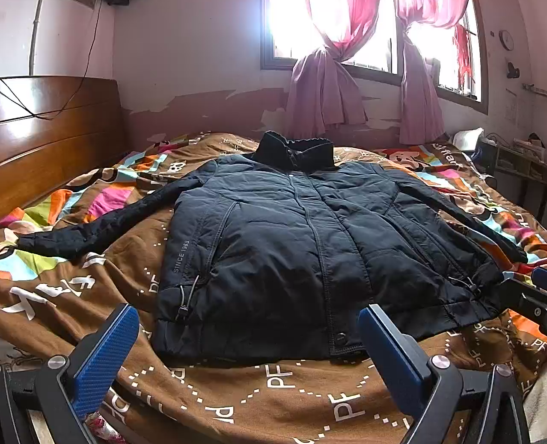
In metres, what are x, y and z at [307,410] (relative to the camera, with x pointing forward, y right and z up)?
(0.178, 0.032, -0.157)

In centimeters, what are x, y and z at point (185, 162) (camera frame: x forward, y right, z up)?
(95.6, -33.5, 23.3)

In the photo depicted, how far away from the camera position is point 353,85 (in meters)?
1.35

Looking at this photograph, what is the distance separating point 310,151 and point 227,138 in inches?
21.28

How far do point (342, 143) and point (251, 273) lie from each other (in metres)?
1.37

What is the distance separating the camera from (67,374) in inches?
2.01

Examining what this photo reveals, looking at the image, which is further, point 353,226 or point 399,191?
point 399,191

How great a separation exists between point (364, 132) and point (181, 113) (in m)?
1.11

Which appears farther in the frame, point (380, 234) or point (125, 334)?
point (380, 234)

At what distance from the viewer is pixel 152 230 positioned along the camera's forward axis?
423 millimetres

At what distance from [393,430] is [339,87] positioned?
60.74 inches

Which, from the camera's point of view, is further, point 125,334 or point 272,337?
point 272,337

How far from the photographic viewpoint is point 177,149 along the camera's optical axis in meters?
1.09

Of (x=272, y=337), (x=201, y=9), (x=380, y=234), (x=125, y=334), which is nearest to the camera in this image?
(x=125, y=334)

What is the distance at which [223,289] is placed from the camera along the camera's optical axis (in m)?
0.28

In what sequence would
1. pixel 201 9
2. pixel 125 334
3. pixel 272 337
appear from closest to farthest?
pixel 125 334, pixel 272 337, pixel 201 9

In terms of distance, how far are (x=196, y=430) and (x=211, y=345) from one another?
0.365 ft

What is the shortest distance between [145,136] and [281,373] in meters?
1.62

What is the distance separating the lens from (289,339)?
0.868 feet

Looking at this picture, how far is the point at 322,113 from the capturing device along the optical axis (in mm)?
1362

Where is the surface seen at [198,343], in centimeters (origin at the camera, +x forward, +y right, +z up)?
(24.7, -7.6, -12.8)

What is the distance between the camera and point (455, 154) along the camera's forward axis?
4.110ft

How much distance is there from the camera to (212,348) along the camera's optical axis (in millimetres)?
246
